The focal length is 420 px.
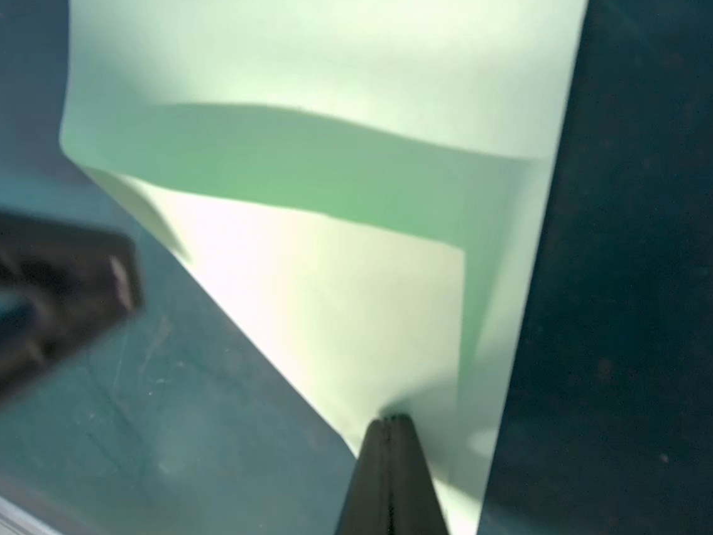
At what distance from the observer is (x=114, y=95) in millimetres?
97

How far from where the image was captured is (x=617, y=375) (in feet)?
0.245

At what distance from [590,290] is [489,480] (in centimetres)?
4.8

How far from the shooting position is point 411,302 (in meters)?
0.086

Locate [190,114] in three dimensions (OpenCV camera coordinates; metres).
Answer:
(-0.035, -0.031, 0.088)

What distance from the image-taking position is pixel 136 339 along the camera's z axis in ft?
0.441

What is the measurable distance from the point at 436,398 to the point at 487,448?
0.014 m

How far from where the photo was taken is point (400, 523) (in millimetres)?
72

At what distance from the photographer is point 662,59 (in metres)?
0.053

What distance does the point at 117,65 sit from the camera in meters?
0.092

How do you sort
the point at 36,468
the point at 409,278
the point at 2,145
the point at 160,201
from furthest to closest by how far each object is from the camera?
the point at 36,468
the point at 2,145
the point at 160,201
the point at 409,278

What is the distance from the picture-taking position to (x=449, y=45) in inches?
2.43

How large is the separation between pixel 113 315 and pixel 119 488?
0.129m

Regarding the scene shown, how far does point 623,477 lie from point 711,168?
5.6cm

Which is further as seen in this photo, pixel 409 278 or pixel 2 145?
pixel 2 145

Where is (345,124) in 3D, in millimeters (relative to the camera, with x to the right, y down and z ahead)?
(-2, -25, 74)

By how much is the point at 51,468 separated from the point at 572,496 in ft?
0.668

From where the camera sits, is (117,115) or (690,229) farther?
(117,115)

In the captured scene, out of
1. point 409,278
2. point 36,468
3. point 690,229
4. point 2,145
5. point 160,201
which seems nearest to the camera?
point 690,229

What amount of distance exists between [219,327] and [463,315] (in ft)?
0.216

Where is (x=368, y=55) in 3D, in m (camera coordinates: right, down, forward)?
(0.002, -0.033, 0.066)

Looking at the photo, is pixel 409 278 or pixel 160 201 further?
pixel 160 201

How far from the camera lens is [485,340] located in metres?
0.083
